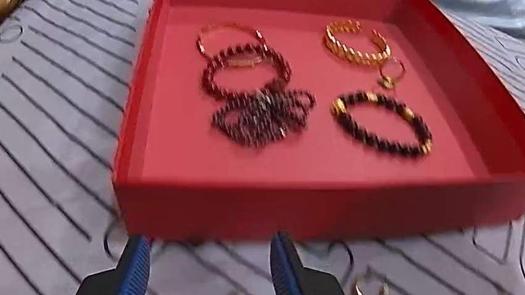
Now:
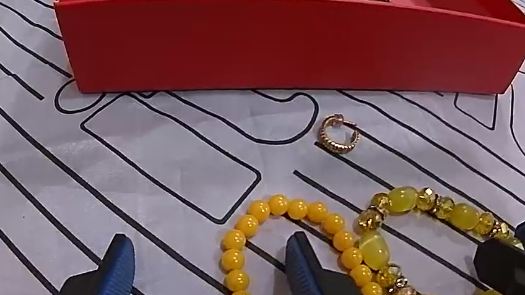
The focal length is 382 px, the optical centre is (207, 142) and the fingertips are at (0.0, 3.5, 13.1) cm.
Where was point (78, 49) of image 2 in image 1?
[133, 213]
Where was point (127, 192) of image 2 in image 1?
out of view
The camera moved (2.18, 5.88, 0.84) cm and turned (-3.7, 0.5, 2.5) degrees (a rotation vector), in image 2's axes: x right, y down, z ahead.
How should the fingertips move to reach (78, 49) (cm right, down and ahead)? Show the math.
Same point in image 1: (133, 213)
Lens distortion: small
Corrected for the turn = (133, 213) rotated by (3.7, -0.5, -2.5) degrees = (133, 191)
Parallax in y = 191 - 49 = 142 px
Pixels from centre = 191 - 142 = 49 px
Depth = (focal length × move down - pixels from centre × move ahead) / parallax = (382 × 5.88 - 49 × 0.84) / 142 = (2246.16 - 41.16) / 142 = 2205 / 142 = 15.5 cm
Right of the camera ≈ -5.6 cm
Down from the camera ≈ -4.0 cm
Offset = (right, down, depth) - fingertips = (-5.6, -4.0, 15.5) - (0.0, 3.5, 13.1) = (-5.6, -7.5, 2.4) cm
Between the fingers? no
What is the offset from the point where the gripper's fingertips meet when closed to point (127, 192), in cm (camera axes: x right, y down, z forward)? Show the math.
Same point in image 1: out of view, so can't triangulate
Depth ≈ 13.9 cm
Right of the camera = (x - centre x) × depth / focal length = (127 - 207) × 13.9 / 382 = -2.9 cm
Down from the camera = (y - centre y) × depth / focal length = (192 - 142) × 13.9 / 382 = 1.8 cm
Offset = (right, down, depth) - fingertips = (-2.9, 1.8, 13.9) - (0.0, 3.5, 13.1) = (-2.9, -1.7, 0.8) cm
Between the fingers? maybe
